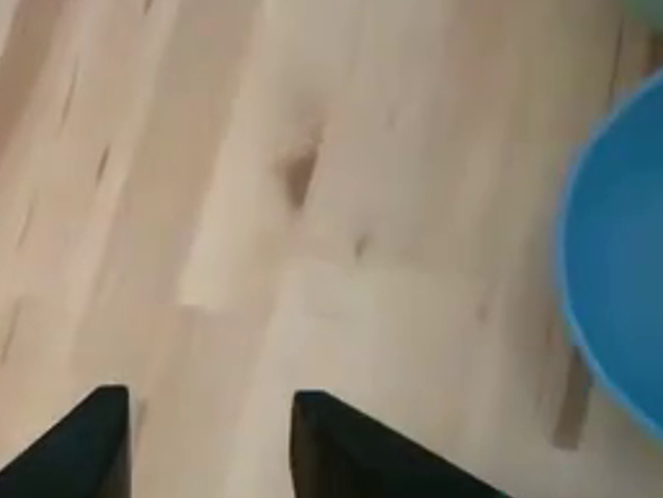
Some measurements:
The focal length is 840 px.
> How far is the surface at (223, 246) from me, looking through this camera?
38.3 centimetres.
> What is the Euclidean distance between the surface at (138, 107) and the surface at (254, 458)?
17.6 centimetres.
> how far between the surface at (473, 458) and the surface at (604, 414)
5.3 centimetres.
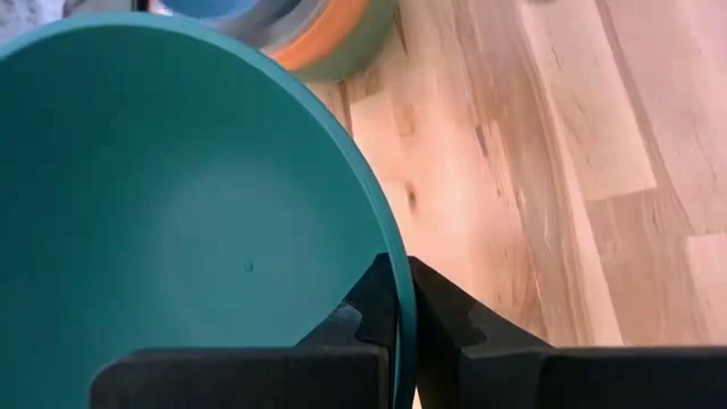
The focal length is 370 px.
> How far is the surface at (558, 331) from me, looking through this camera?
25.6 centimetres.
> What is the Euclidean distance between the surface at (693, 117) and the surface at (698, 233)?
7.5 centimetres.
> how far between the surface at (615, 114) and the surface at (453, 165)
11.9 centimetres.
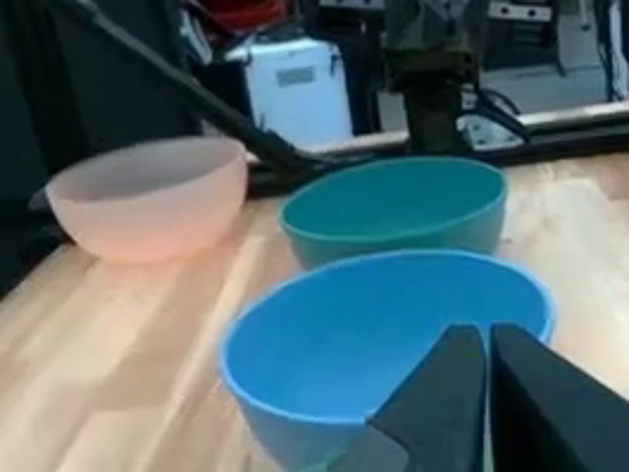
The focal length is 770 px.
> How far is the surface at (308, 118) from me, looking through this camera?
218.4 centimetres.
> What is the Euclidean distance between the surface at (615, 84) and the surface at (22, 449)?
270.7 centimetres.
> how far between the surface at (522, 72) and the surface at (225, 191)
445.5 centimetres.
